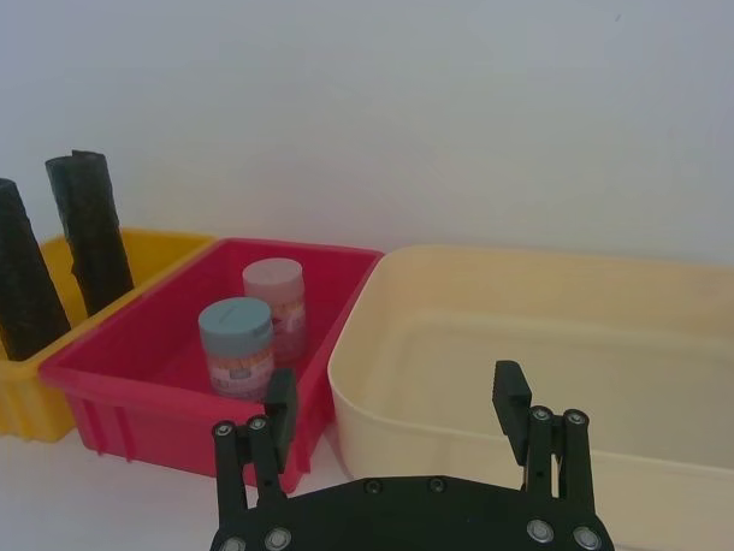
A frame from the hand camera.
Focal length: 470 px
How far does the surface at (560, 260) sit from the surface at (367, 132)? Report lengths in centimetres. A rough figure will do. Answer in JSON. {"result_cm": 22}
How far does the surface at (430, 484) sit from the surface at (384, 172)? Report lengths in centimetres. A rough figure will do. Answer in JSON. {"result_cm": 39}
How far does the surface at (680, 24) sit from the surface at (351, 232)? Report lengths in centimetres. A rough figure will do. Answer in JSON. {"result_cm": 34}
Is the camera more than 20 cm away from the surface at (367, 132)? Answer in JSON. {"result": true}
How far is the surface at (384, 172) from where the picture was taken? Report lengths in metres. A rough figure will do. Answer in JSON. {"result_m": 0.48}
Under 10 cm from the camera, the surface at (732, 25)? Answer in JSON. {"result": false}
